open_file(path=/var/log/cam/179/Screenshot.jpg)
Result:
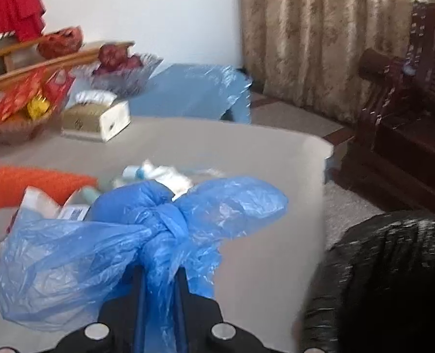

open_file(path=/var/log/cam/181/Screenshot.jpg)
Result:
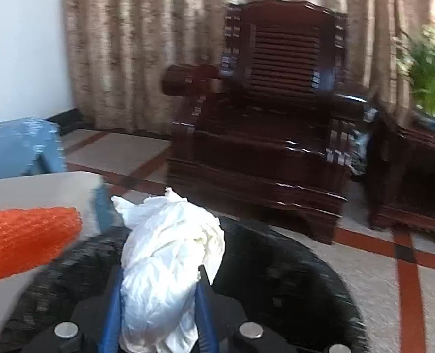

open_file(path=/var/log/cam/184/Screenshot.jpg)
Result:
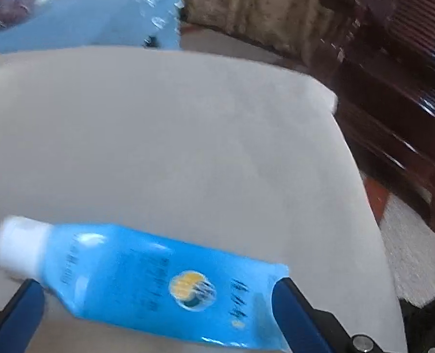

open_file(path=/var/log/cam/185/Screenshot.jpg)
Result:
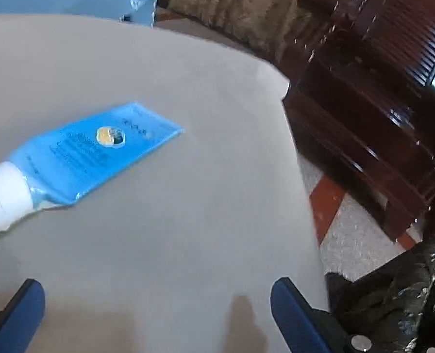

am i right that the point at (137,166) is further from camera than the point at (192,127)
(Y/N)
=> N
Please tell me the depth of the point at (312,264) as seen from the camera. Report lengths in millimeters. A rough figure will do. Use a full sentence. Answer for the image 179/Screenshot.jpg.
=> The distance from the camera to the point at (312,264) is 291 mm.
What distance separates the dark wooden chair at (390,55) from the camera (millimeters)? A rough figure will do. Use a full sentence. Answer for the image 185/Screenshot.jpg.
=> Along the camera's viewing axis, the dark wooden chair at (390,55) is 1227 mm out.
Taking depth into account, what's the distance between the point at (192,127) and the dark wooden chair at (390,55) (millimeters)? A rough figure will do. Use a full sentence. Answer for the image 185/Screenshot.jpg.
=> The distance from the point at (192,127) to the dark wooden chair at (390,55) is 1483 mm.
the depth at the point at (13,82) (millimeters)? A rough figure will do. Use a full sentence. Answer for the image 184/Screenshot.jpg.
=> The distance between the lens and the point at (13,82) is 236 mm.
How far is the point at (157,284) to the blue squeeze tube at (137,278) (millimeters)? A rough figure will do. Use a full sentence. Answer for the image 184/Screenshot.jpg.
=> The segment joining the point at (157,284) and the blue squeeze tube at (137,278) has a length of 9 mm.
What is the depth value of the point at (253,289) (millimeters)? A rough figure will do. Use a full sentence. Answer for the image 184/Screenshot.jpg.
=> From the lens, the point at (253,289) is about 126 mm away.
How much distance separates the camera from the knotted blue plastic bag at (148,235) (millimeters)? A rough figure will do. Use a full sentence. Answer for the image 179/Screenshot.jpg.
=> Seen from the camera, the knotted blue plastic bag at (148,235) lies at a depth of 126 mm.
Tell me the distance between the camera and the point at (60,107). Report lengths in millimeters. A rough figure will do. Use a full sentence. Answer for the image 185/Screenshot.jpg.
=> From where the picture was taken, the point at (60,107) is about 182 mm away.
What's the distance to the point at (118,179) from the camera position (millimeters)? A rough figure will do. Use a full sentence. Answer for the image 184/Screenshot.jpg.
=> The distance between the camera and the point at (118,179) comes out to 167 mm.
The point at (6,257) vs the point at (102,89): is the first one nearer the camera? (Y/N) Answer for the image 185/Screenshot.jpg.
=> Y
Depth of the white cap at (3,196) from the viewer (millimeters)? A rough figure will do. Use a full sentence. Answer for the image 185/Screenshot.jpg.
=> The distance between the lens and the white cap at (3,196) is 109 mm.
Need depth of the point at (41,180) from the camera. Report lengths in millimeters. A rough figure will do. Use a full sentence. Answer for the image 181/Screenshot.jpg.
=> The depth of the point at (41,180) is 518 mm.
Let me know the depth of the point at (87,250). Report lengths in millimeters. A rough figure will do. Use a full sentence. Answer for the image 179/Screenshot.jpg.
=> The photo places the point at (87,250) at a depth of 114 mm.
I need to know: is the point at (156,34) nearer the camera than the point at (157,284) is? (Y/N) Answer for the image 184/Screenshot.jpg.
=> N
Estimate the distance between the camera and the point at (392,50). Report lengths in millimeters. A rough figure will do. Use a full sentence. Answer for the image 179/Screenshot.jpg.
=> The depth of the point at (392,50) is 1541 mm.
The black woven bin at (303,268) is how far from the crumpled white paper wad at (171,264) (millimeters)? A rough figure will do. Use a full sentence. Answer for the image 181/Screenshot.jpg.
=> The direct distance between the crumpled white paper wad at (171,264) and the black woven bin at (303,268) works out to 240 mm.
